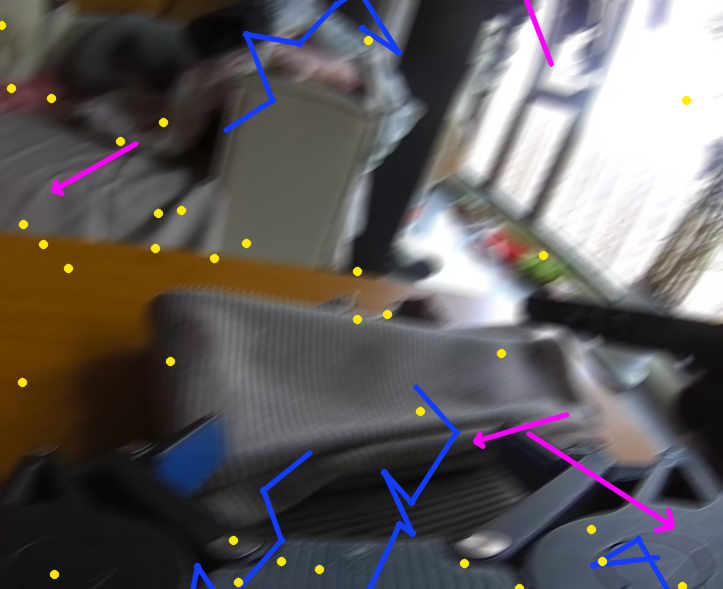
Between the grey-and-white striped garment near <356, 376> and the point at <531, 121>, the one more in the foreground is the grey-and-white striped garment near <356, 376>.
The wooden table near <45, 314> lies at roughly 21.1 cm from the camera.
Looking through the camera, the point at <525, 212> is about 297.5 cm away.
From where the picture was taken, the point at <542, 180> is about 284.3 cm away.
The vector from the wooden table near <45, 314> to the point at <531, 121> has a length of 351.3 cm.
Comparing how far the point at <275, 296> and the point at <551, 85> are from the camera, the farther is the point at <551, 85>.
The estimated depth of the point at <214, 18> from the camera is 62.0 cm.
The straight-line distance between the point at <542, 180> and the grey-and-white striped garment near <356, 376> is 311.6 cm.
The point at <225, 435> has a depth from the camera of 13.5 cm.
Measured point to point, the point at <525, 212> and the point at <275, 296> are 302.1 cm apart.
